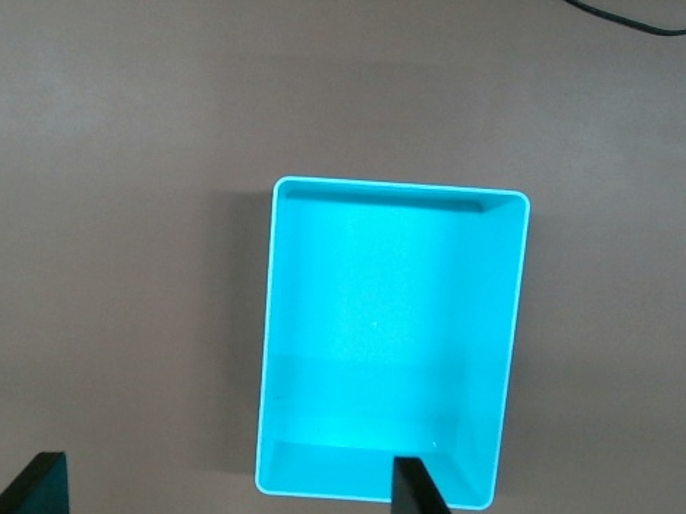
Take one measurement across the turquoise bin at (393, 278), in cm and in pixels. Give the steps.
Real size ≈ 26.1 cm
Edges: (266, 332), (511, 351)
Size in pixels = sqrt((511 - 266)^2 + (351 - 332)^2) = 246 px
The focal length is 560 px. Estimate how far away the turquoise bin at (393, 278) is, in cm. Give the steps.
Distance = focal length * real size / size in pixels = 560 * 26.1 / 246 = 59.4 cm
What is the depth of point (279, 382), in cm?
64.6
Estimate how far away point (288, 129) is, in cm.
61.3
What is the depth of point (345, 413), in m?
0.648
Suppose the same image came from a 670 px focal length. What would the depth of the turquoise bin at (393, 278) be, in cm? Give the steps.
Distance = focal length * real size / size in pixels = 670 * 26.1 / 246 = 71.1 cm
